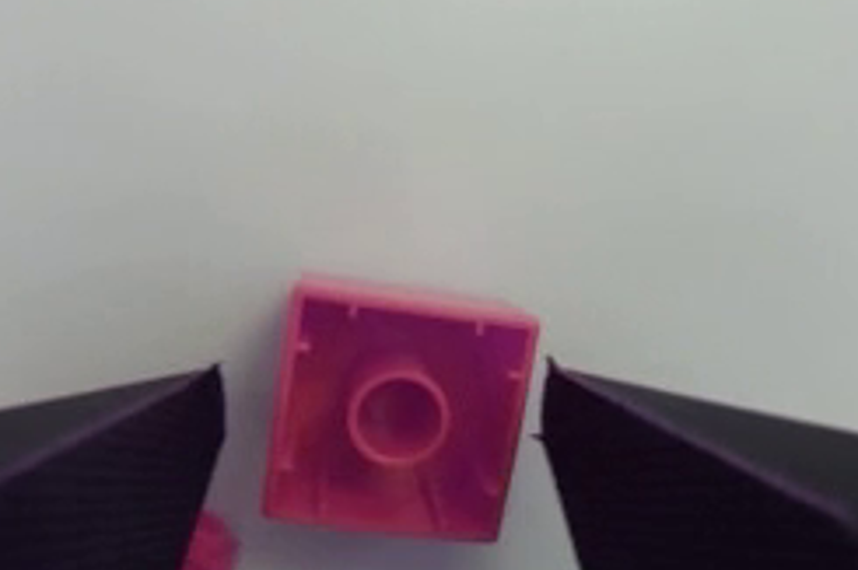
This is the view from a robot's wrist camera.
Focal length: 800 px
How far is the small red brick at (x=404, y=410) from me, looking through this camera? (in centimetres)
~10.1 cm
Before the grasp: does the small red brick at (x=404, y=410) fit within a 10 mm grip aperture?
No
